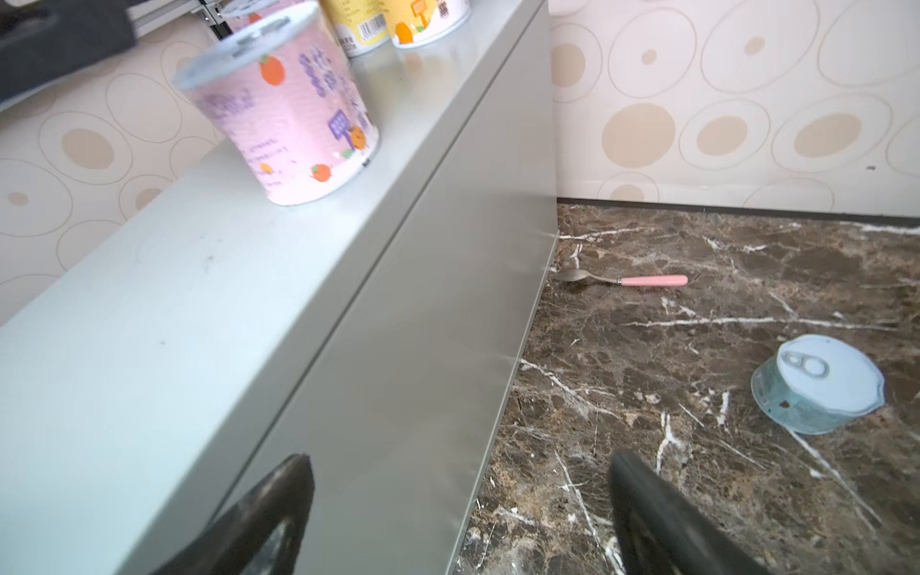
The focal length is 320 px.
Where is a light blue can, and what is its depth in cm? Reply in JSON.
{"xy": [819, 384], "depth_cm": 30.5}
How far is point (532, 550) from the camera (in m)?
0.340
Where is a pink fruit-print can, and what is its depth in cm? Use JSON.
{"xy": [273, 86], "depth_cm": 13.6}
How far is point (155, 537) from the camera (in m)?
0.096
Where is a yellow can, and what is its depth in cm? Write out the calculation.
Location: (419, 20)
Edges: (386, 24), (460, 24)
Span in pixels = 460 - 386 = 74 px
Real span: about 6.1 cm
Distance = focal length * real span / span in pixels = 320 * 6.1 / 74 = 26.4 cm
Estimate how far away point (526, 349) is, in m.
0.470
